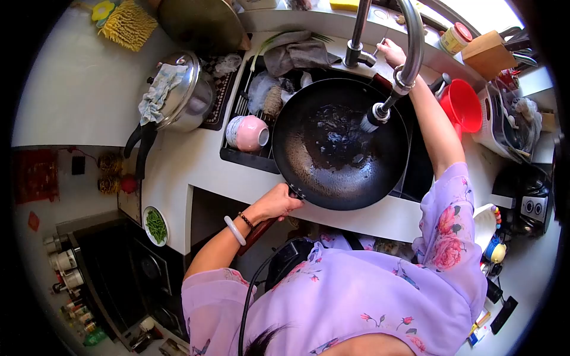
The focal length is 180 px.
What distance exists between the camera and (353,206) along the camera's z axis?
0.43m

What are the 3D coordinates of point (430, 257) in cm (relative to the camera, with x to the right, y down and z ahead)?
(20.9, 11.5, 19.1)

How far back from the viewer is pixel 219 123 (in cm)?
56.3

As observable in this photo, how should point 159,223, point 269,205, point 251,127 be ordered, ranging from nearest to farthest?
point 269,205
point 251,127
point 159,223

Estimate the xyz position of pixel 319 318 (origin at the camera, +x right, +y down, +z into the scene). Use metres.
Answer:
(0.036, 0.165, 0.169)

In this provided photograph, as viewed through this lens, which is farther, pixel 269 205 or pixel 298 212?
pixel 298 212

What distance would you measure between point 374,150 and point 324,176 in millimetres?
164

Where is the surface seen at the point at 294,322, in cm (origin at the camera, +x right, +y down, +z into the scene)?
(0.7, 17.5, 17.4)

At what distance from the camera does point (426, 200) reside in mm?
239

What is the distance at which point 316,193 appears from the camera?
0.47m

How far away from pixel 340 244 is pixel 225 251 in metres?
0.35

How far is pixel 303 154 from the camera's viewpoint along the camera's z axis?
20.56 inches

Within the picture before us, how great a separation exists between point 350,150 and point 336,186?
11.6cm

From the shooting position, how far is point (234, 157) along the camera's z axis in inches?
21.51

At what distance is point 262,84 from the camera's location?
0.57m

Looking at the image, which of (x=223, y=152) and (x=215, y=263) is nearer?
(x=215, y=263)

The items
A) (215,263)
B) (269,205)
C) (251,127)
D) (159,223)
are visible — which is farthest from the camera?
(159,223)

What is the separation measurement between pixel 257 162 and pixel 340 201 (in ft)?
0.88

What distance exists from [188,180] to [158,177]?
18.7cm

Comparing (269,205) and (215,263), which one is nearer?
(215,263)

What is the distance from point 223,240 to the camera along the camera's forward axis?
326mm

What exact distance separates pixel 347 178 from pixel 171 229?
0.71m

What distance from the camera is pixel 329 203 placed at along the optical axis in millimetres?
442
